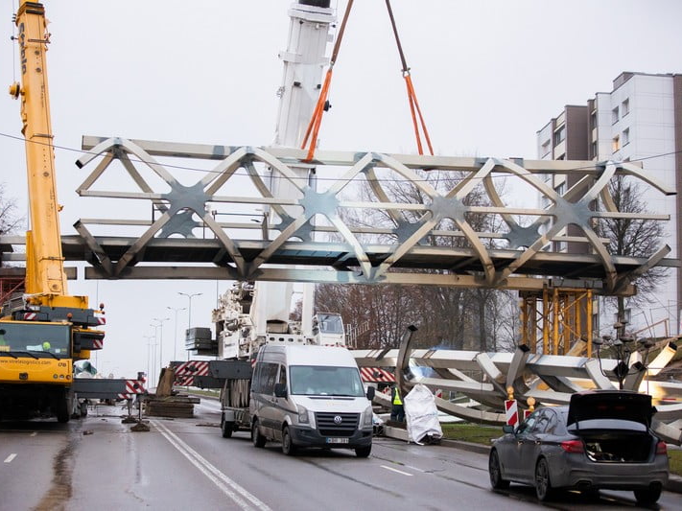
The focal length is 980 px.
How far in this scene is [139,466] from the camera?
57.1 ft

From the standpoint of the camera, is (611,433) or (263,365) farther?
(263,365)

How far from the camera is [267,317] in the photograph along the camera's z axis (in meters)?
32.4

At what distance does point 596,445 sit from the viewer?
13.7m

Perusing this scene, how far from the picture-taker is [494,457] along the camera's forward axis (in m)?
16.0

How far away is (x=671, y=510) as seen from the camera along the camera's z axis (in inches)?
524

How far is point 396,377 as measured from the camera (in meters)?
29.7

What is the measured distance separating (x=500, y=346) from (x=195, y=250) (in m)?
48.5

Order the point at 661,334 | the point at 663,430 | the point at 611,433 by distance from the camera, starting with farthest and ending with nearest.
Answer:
the point at 661,334
the point at 663,430
the point at 611,433

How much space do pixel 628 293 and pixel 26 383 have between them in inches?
830

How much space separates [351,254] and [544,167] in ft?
23.0

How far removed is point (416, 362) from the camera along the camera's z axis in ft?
96.6

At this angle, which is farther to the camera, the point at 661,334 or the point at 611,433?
the point at 661,334

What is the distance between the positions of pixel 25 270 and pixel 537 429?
20.2 metres

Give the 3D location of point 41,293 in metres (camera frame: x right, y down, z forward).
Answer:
(-8.04, 1.03, 26.18)

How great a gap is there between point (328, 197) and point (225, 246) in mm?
3477

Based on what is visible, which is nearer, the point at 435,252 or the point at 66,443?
the point at 66,443

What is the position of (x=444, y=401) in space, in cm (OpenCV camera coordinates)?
(302, 426, 2864)

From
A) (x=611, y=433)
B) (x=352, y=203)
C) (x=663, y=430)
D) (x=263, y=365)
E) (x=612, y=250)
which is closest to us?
(x=611, y=433)

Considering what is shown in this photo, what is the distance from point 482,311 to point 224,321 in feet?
53.6

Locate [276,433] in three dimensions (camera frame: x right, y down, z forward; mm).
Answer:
(-1458, 4046, 22184)

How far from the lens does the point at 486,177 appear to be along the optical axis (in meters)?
32.3

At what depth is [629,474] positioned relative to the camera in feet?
43.6
